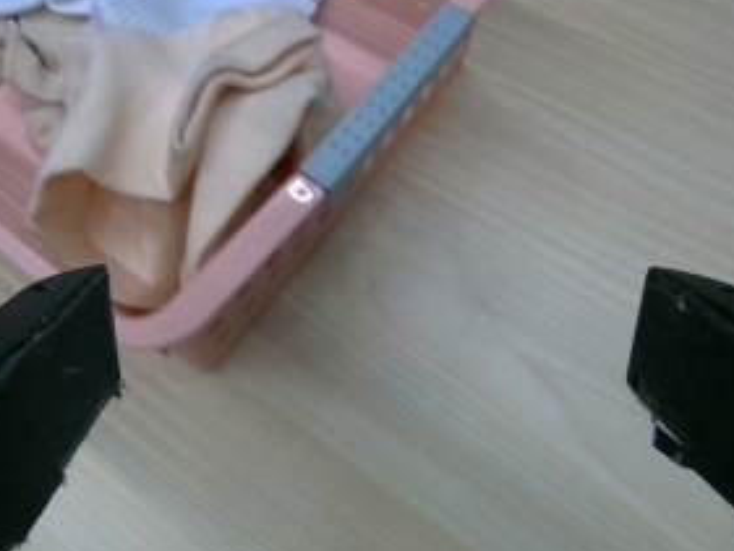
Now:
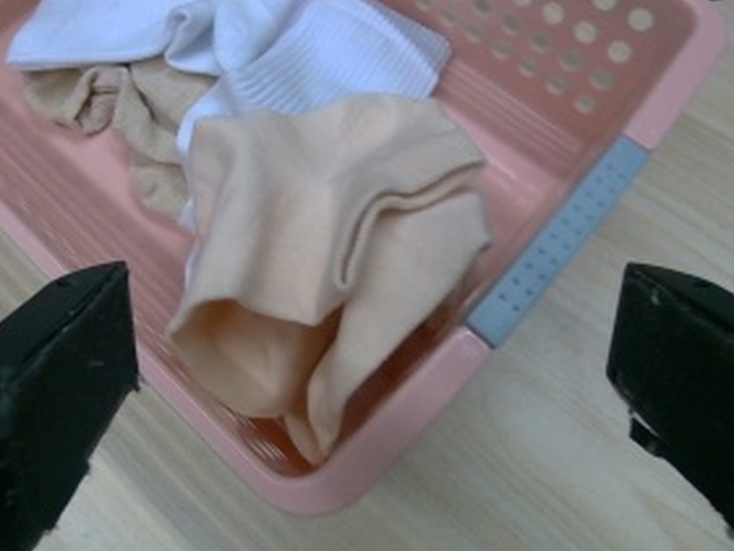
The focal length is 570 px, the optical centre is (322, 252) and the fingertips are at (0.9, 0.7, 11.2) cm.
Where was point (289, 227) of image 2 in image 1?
[145, 119]
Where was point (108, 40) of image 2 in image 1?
out of view
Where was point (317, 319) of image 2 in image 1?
[171, 193]
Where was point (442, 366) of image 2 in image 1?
[278, 210]
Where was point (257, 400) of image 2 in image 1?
[133, 289]
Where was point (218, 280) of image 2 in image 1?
[65, 156]
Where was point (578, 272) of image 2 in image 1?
[454, 165]
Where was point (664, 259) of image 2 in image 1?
[543, 151]
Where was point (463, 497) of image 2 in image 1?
[357, 379]
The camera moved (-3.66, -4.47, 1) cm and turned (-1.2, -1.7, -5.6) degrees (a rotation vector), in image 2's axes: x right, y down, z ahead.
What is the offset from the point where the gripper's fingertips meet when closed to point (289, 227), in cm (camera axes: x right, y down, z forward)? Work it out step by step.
Match in image 1: (145, 119)
Lens distortion: small
With the camera's turn undone = (145, 119) rotated by (1.2, 1.7, 5.6) degrees = (177, 92)
Parallax in y = 92 - 227 = -135 px
Pixels from centre = 92 - 252 = -160 px
Depth = (focal length * move down - pixels from centre * move ahead) / parallax = (570 * (-4.47) - (-160) * 1) / (-135) = (-2547.9 - (-160)) / (-135) = -2387.9 / (-135) = 17.7 cm
Right of the camera = (x - centre x) * depth / focal length = (289 - 322) * 17.7 / 570 = -1.0 cm
Down from the camera = (y - centre y) * depth / focal length = (227 - 252) * 17.7 / 570 = -0.8 cm
From the fingertips = (right, down, depth) - fingertips = (-1.0, -0.8, 17.7) - (0.9, 0.7, 11.2) = (-1.9, -1.5, 6.5) cm
Is that point where the fingertips would close? no
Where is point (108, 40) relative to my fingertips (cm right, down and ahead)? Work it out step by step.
Match in image 1: out of view, so can't triangulate
Estimated depth ~ 26.8 cm
Right of the camera ~ -10.2 cm
Down from the camera ~ -10.1 cm
From the fingertips = (right, down, depth) - fingertips = (-10.2, -10.1, 26.8) - (0.9, 0.7, 11.2) = (-11.1, -10.8, 15.6) cm
Is that point where the fingertips would close? no
